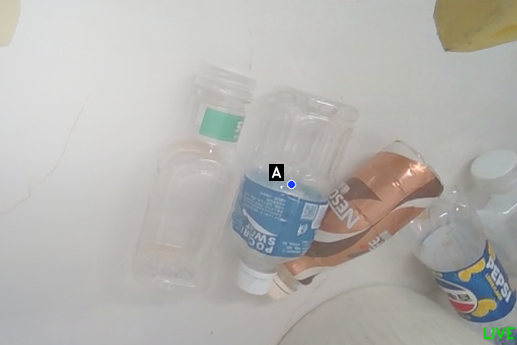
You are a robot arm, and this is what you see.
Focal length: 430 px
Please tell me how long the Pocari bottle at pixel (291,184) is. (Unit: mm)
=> 163
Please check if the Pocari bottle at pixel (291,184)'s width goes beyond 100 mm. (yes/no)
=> no
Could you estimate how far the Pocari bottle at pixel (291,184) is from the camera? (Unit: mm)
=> 309
